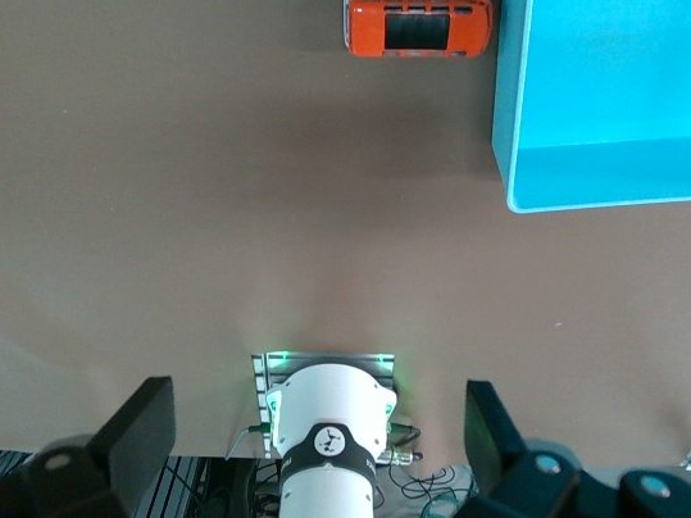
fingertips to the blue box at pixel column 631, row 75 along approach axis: 0.31 metres
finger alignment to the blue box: right by 0.27 metres; up by 0.15 metres
